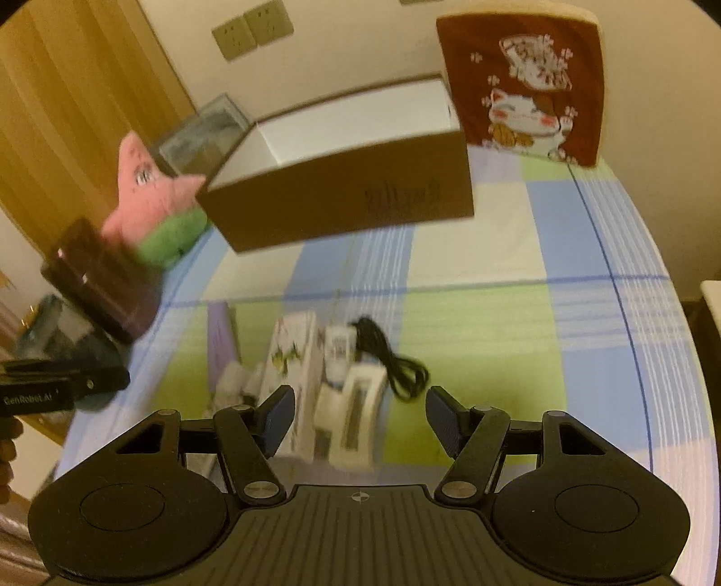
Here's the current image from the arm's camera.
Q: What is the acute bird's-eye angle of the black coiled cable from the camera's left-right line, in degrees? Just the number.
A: 56
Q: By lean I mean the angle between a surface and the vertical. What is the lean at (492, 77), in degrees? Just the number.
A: 2
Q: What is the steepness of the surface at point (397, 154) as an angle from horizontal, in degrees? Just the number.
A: 89
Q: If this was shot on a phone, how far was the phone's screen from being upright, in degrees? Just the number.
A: 47
